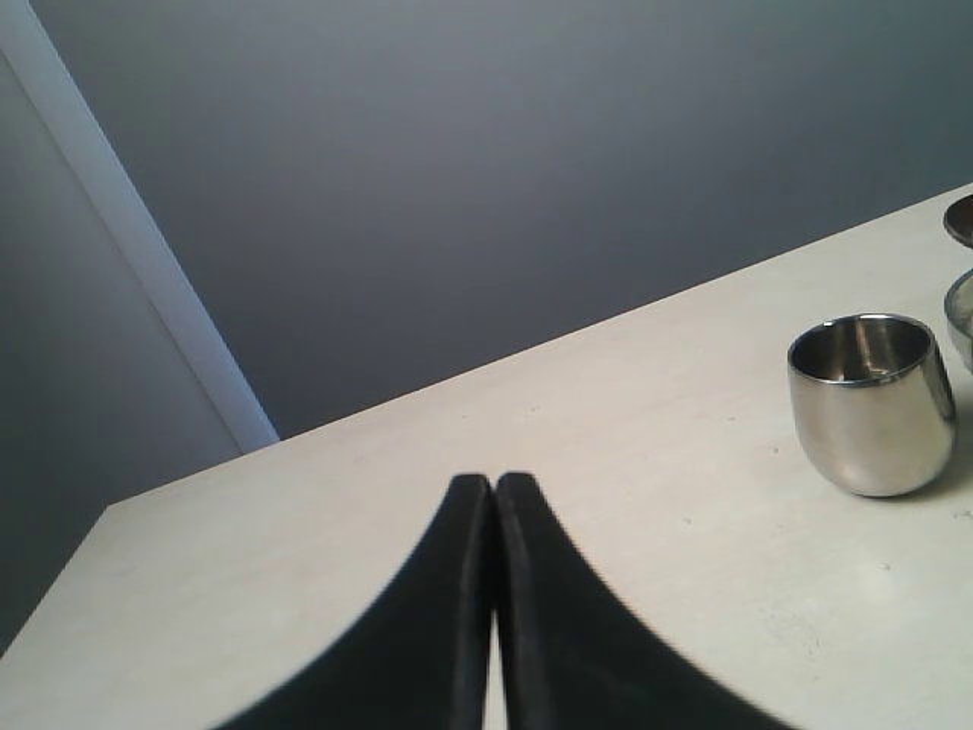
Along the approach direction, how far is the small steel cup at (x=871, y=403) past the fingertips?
235 millimeters
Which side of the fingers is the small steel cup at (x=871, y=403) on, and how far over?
190 millimeters to the right
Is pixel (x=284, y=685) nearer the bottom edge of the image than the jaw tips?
yes
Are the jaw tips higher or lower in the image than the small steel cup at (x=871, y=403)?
lower
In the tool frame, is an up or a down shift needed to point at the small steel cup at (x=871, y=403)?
down
